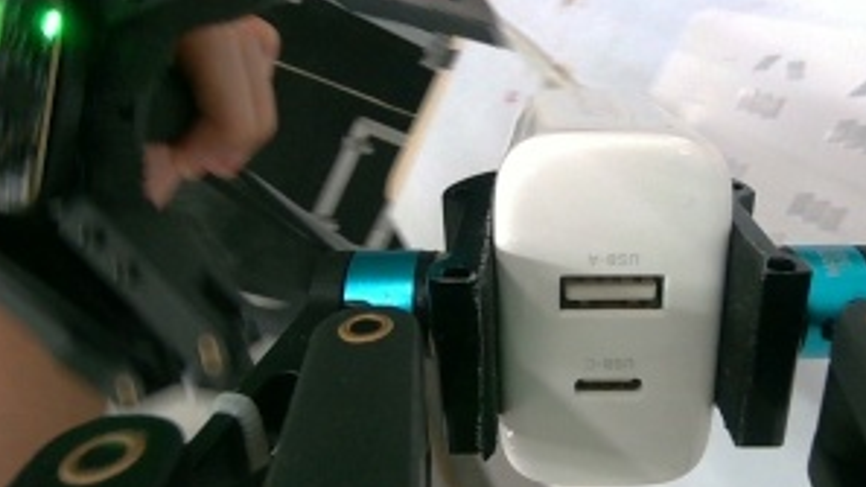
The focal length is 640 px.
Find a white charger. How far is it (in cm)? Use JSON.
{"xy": [613, 188], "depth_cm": 8.5}
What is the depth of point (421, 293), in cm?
8.7
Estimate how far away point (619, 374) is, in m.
0.09
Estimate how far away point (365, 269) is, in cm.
8.9
